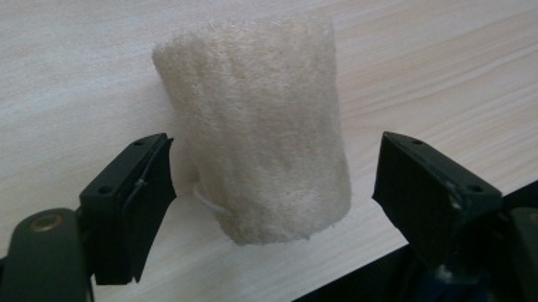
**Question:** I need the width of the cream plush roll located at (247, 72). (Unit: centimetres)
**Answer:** Around 5.2 centimetres across.

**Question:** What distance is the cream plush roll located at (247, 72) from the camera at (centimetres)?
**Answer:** The camera is 9.1 centimetres from the cream plush roll located at (247, 72).

